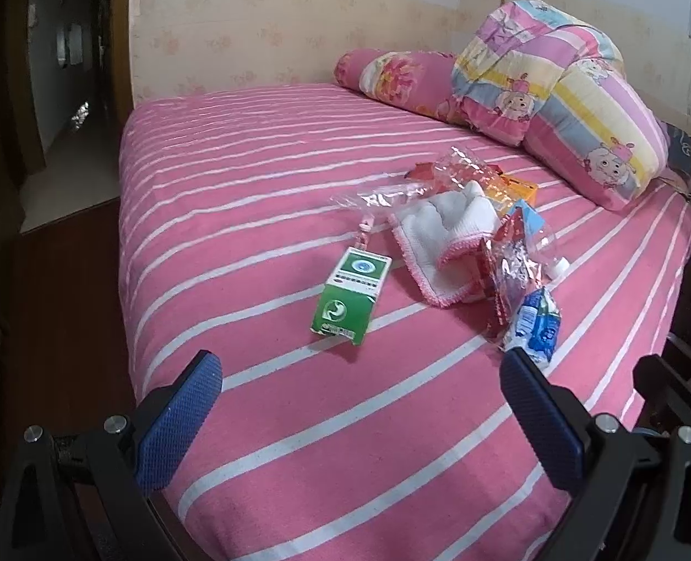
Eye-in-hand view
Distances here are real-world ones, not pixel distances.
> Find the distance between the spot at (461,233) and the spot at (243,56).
Around 1.564 m, point to point.
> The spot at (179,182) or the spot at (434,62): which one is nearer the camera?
The spot at (179,182) is nearer.
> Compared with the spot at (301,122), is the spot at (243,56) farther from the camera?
Yes.
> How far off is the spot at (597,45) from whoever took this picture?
Maybe 0.513 m.
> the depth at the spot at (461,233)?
0.296 m, roughly.
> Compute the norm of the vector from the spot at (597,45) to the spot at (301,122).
Around 0.811 m.
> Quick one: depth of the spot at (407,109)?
Roughly 0.963 m from the viewpoint.
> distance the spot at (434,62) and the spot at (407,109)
About 0.185 m apart.
